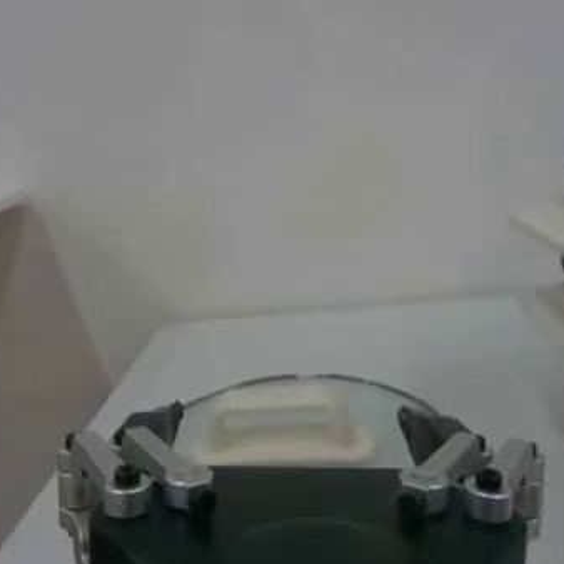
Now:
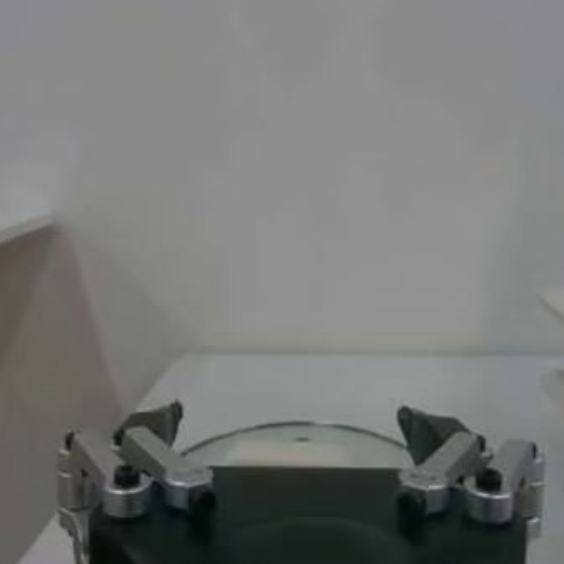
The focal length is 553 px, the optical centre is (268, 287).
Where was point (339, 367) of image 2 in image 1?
[323, 322]
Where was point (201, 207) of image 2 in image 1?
[171, 173]
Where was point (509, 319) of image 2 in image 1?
[488, 260]
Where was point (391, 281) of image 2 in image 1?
[368, 232]
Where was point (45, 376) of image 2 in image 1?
[30, 359]
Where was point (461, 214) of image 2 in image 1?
[432, 158]
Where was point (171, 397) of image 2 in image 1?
[156, 365]
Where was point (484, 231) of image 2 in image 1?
[457, 173]
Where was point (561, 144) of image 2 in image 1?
[527, 79]
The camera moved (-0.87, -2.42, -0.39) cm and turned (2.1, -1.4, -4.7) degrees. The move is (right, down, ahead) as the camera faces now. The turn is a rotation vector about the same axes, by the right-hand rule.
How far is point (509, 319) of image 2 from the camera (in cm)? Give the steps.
Match in image 1: (488, 260)
Lens distortion: small
With the camera's turn undone = (488, 260) rotated by (-2.1, 1.4, 4.7) degrees = (504, 299)
Shift in y = 299 − 319 = -20 px
Pixels from centre = 299 − 287 = 12 px
Depth = (focal length × move down − pixels from centre × move ahead) / shift = (553 × (-2.42) − 12 × (-0.39)) / (-20) = (-1338.26 − (-4.68)) / (-20) = -1333.58 / (-20) = 66.7 cm
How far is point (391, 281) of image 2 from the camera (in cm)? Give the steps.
Match in image 1: (368, 232)
Lens distortion: small
With the camera's turn undone = (368, 232) rotated by (-2.1, 1.4, 4.7) degrees = (385, 261)
Shift in y = 261 − 281 = -20 px
Pixels from centre = 261 − 287 = -26 px
Depth = (focal length × move down − pixels from centre × move ahead) / shift = (553 × (-2.42) − (-26) × (-0.39)) / (-20) = (-1338.26 − 10.14) / (-20) = -1348.4 / (-20) = 67.4 cm
